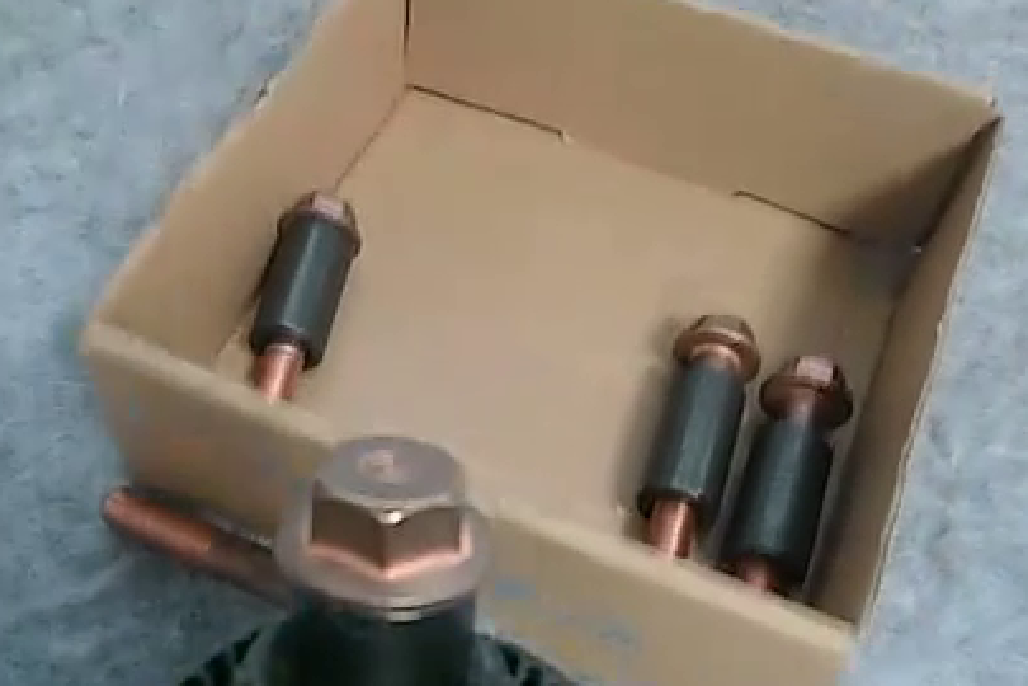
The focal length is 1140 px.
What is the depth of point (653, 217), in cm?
31.0
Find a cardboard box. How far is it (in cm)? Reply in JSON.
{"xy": [579, 163], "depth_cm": 32.1}
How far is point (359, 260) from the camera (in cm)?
29.7
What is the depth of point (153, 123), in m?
0.326
